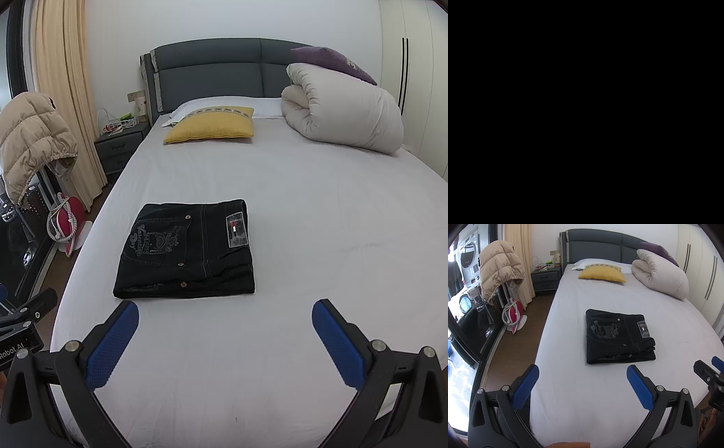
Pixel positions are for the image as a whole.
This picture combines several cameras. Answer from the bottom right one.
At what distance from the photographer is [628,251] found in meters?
1.271

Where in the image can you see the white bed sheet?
[603,396]

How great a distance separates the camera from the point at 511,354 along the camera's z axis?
0.887 meters

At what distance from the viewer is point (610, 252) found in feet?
4.318

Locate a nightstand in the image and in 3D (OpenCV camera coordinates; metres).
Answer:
(545,279), at (-0.585, -0.913, 1.436)

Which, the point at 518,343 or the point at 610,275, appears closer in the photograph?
the point at 610,275

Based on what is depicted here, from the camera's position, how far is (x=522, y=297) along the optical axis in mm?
1297

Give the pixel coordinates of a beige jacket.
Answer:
(499, 269)

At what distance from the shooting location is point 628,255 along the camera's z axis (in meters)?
1.317

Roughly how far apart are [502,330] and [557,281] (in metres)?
1.069

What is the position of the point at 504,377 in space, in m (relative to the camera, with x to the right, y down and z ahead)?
(-0.689, 0.350, 0.708)

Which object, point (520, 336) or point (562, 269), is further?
point (562, 269)

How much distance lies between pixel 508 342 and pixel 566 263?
1.450 m

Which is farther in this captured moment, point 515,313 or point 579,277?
point 515,313

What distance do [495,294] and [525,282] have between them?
0.490 meters

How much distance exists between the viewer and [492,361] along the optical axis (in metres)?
0.803

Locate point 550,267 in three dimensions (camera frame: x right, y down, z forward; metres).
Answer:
(-0.526, -1.144, 1.432)

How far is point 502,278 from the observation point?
28.64 inches

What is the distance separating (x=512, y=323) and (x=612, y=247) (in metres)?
1.850

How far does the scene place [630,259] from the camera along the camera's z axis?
1371 millimetres
